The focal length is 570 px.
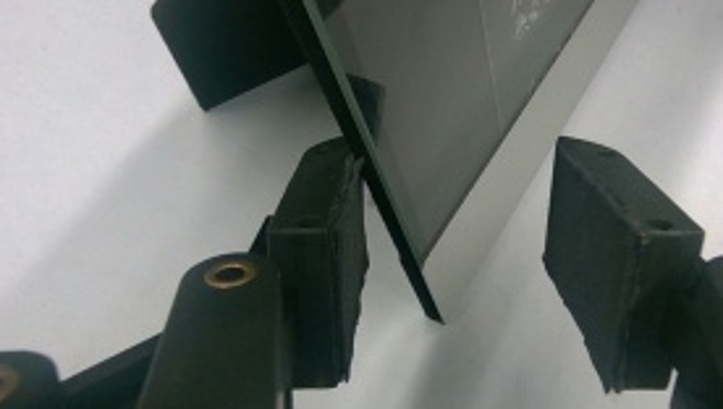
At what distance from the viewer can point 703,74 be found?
0.555ft

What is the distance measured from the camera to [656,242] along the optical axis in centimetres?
7.2

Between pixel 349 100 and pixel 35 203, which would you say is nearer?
pixel 349 100

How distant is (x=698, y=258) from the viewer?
0.238 feet

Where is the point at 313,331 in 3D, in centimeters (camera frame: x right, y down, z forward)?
(-0.7, 1.8, 8.3)

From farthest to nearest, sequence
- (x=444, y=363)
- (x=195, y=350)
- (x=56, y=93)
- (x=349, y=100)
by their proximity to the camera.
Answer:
1. (x=56, y=93)
2. (x=444, y=363)
3. (x=349, y=100)
4. (x=195, y=350)

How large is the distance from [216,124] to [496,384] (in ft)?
0.360

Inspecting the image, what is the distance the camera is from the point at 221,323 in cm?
6.9

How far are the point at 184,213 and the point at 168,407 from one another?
0.359 feet

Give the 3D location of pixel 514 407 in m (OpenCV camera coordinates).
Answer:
(0.035, 0.047, 0.127)

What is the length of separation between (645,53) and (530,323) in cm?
10.1

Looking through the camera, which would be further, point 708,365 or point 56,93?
point 56,93

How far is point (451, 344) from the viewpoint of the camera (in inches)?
5.36

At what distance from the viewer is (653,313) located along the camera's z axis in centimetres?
7.6

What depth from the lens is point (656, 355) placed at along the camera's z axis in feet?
0.257

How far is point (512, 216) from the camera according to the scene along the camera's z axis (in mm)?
151

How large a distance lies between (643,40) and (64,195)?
0.183 meters

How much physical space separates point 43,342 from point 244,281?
97 millimetres

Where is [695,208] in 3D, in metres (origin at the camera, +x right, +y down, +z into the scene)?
(0.092, 0.001, 0.147)

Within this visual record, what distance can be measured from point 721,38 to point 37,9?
232 mm

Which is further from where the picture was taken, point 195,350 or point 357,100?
point 357,100

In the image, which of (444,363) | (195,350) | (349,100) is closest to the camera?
(195,350)

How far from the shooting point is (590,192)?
0.086m
